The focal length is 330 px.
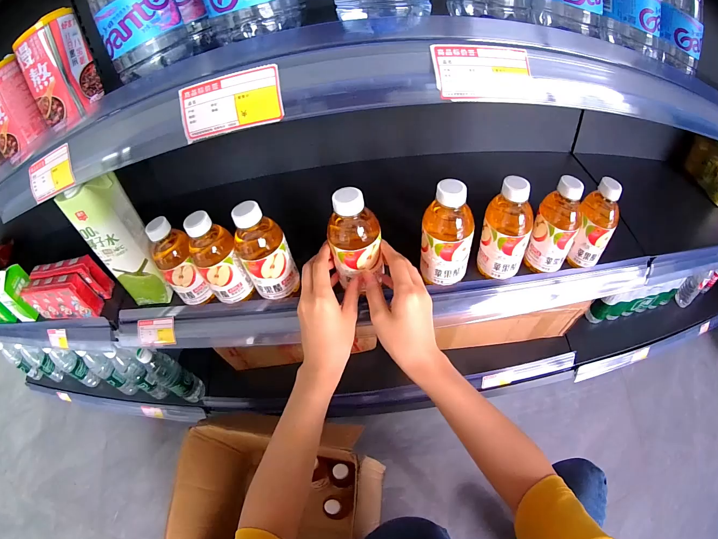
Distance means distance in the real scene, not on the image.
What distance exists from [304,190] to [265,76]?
0.42 metres

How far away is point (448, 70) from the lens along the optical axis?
18.4cm

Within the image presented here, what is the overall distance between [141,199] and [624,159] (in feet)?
3.41

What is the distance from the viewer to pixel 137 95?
0.649 feet

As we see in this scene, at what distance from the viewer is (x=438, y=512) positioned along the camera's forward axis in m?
0.61

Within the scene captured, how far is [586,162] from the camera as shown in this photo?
1.860ft

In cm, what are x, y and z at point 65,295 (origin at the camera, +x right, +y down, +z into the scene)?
(-47.3, 4.1, 38.4)

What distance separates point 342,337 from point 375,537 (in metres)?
0.30

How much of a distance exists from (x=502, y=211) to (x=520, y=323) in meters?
0.38

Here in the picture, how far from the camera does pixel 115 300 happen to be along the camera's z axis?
1.477ft

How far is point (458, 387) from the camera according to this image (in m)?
0.30

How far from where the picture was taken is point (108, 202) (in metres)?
0.31

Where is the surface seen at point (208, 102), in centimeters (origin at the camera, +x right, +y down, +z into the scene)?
(-10.0, -11.4, 18.9)

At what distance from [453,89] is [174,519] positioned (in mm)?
690

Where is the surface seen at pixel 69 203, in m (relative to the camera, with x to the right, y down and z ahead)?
(-0.343, -0.081, 0.279)

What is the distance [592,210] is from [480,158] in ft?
0.96

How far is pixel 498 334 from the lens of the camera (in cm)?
66.7

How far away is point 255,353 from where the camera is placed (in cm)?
66.8
